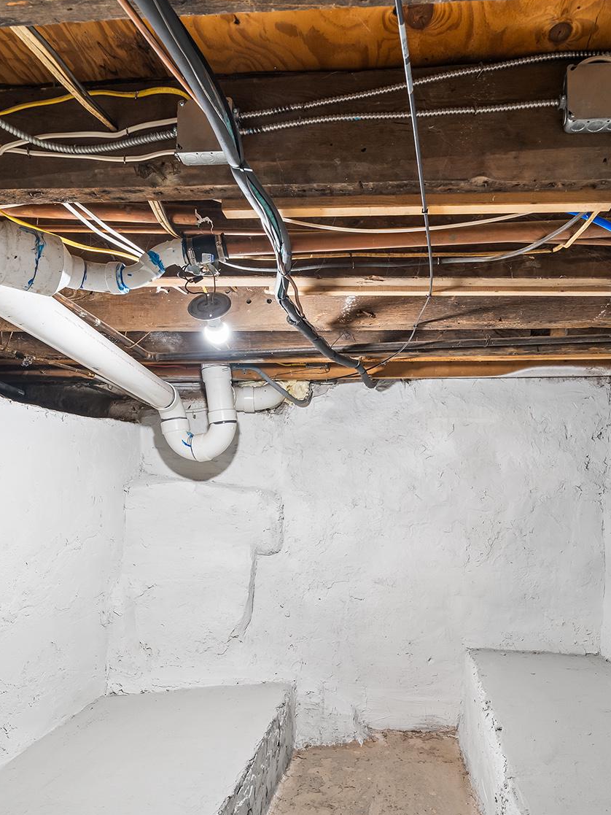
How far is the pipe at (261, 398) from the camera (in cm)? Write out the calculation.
Endpoints: (234, 399), (284, 397)
Physical span ≈ 23.7 cm
Span in pixels = √((284 − 234)² + (399 − 397)²) = 50 px
Focal length ≈ 580 px
Distance from the camera = focal length × physical span ÷ span in pixels = 580 × 23.7 ÷ 50 = 274.9 cm
